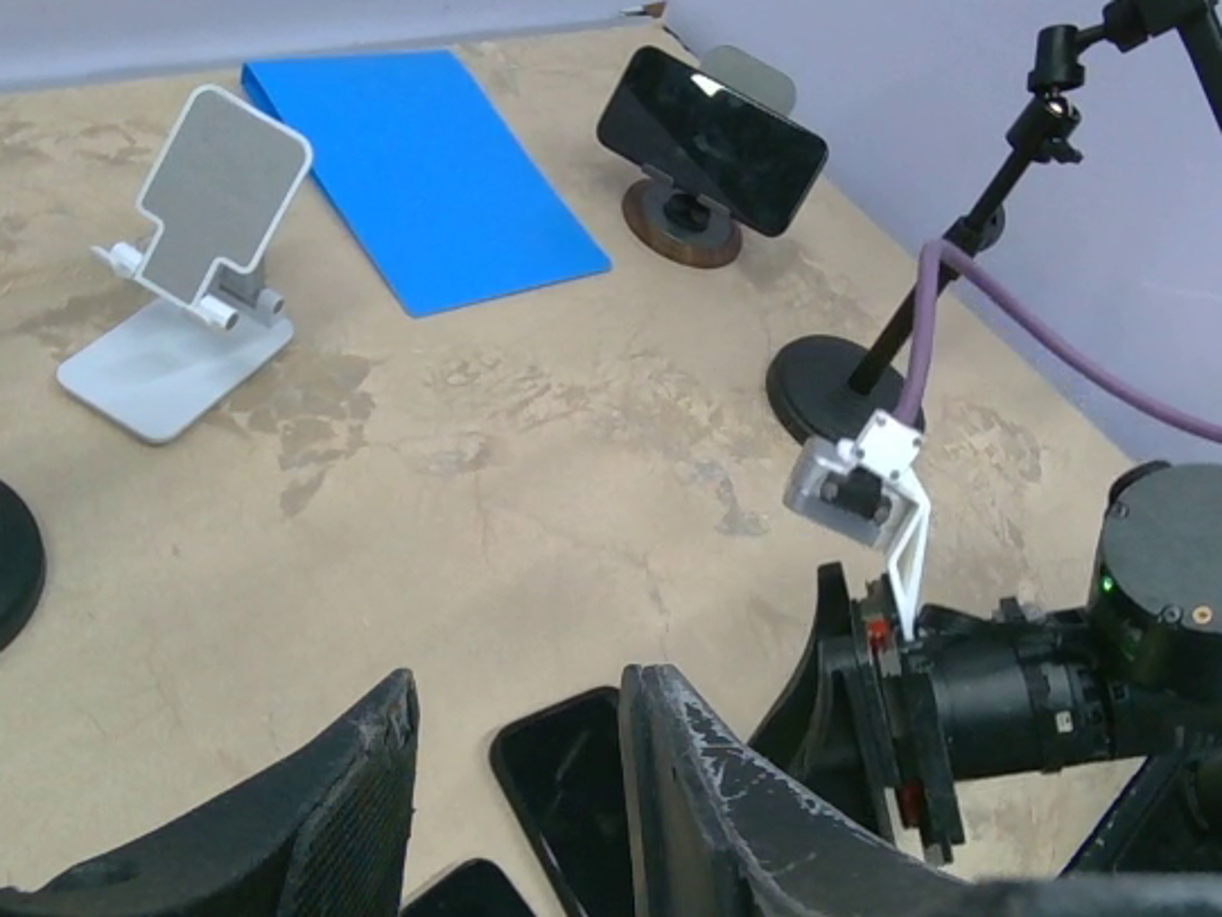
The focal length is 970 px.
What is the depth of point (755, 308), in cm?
68.8
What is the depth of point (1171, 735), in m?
0.321
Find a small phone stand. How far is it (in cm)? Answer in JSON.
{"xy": [685, 226], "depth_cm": 69.7}
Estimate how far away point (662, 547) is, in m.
0.532
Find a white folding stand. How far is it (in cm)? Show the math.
Pixel: (159, 369)
Endpoints: (113, 419), (294, 132)
Span in pixels = sqrt((294 - 113)^2 + (419 - 132)^2) = 339 px
Physical span ≈ 16.0 cm
Depth = focal length * physical span / span in pixels = 970 * 16.0 / 339 = 45.8 cm
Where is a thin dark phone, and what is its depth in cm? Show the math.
Pixel: (678, 125)
Endpoints: (617, 90), (805, 193)
Span in pixels = sqrt((805 - 617)^2 + (193 - 90)^2) = 214 px
Physical span ≈ 14.2 cm
Depth = focal length * physical span / span in pixels = 970 * 14.2 / 214 = 64.4 cm
